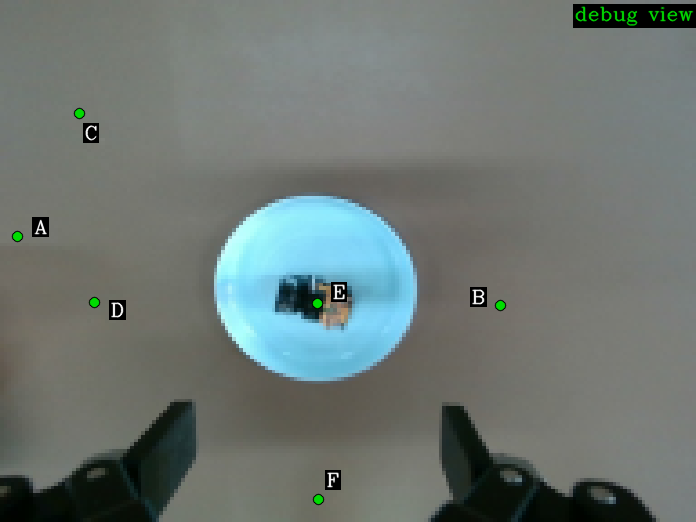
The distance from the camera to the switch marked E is 37.2 cm.
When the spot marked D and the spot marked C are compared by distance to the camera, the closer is the spot marked C.
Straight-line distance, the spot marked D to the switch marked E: 22.0 cm.
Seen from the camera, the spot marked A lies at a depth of 38.2 cm.
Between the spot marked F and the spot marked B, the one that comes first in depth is the spot marked B.
